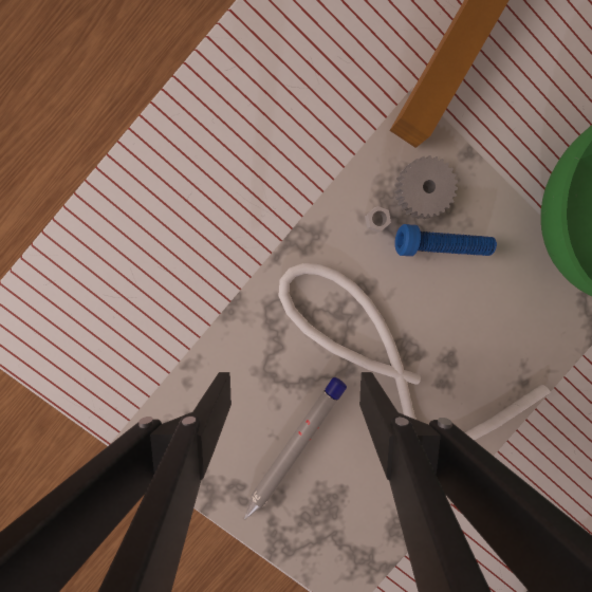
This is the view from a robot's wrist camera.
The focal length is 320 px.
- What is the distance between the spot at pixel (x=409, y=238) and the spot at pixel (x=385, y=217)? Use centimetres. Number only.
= 2.2
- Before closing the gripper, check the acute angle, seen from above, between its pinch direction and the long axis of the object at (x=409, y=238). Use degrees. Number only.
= 3
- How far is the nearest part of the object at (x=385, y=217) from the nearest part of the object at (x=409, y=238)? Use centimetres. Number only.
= 0.6
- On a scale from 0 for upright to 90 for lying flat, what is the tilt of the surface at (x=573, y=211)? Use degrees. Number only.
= 90
